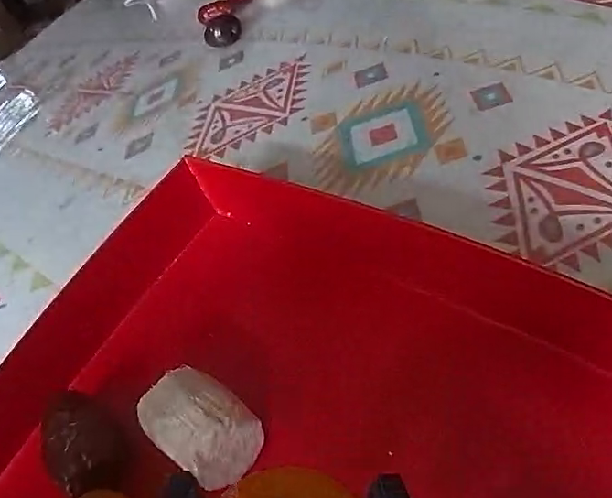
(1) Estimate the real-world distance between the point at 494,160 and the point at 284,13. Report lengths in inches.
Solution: 9.5 inches
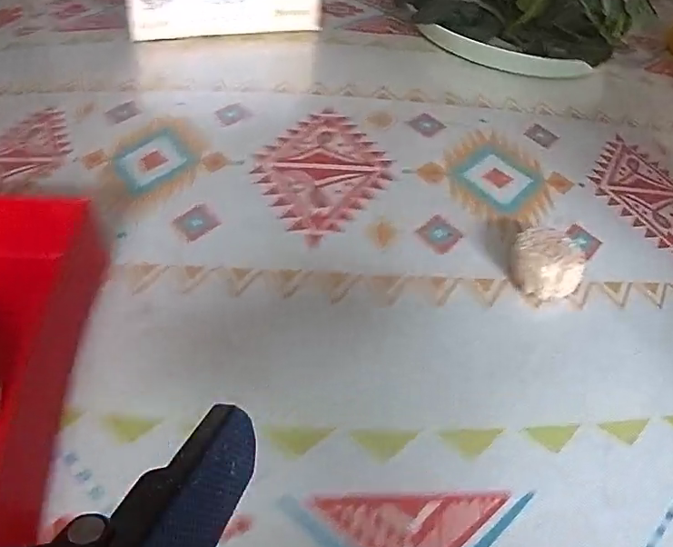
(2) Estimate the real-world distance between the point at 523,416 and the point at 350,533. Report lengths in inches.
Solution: 3.1 inches
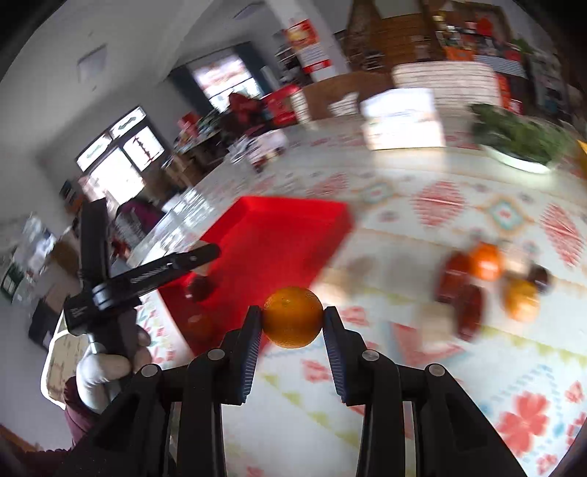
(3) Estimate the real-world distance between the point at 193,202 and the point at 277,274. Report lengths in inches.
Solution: 22.1 inches
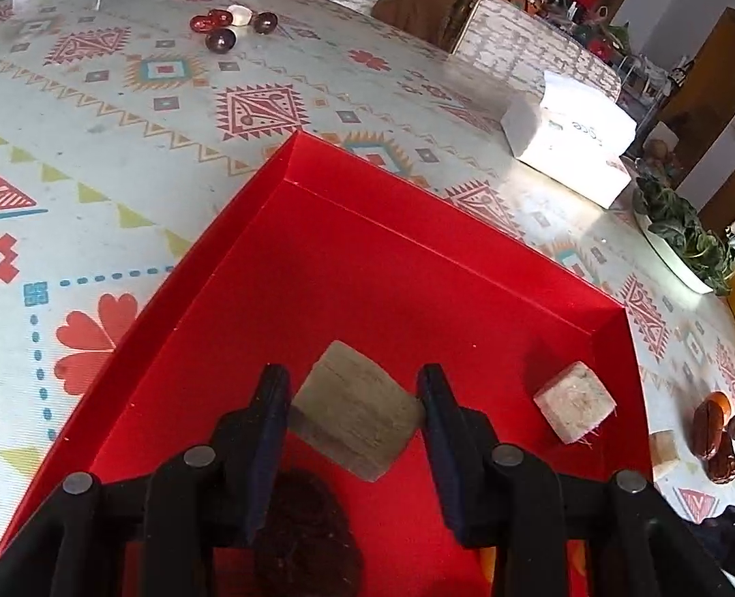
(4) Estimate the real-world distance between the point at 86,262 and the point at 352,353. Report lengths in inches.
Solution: 5.2 inches
